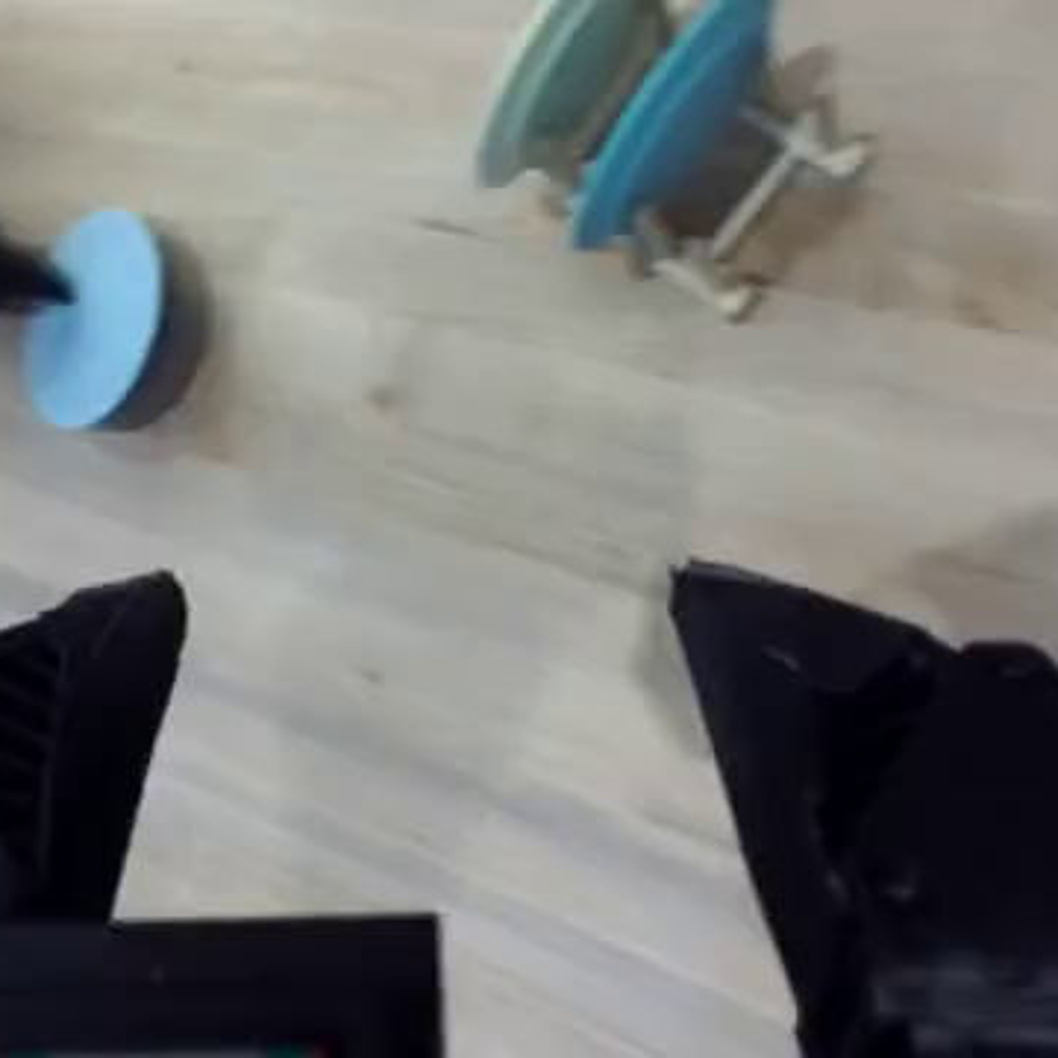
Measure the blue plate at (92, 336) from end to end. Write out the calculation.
Actual span ~ 11.2 cm
Endpoints: (70, 426), (123, 212)
Span in pixels = sqrt((123 - 70)**2 + (426 - 212)**2) = 220 px
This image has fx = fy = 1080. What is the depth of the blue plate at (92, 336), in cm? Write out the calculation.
Depth = focal length * actual span / span in pixels = 1080 * 11.2 / 220 = 55.0 cm
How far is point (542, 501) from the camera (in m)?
0.473
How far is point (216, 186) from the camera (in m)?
0.546
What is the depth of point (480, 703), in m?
0.481
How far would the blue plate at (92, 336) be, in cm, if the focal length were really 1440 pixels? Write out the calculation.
Depth = focal length * actual span / span in pixels = 1440 * 11.2 / 220 = 73.3 cm
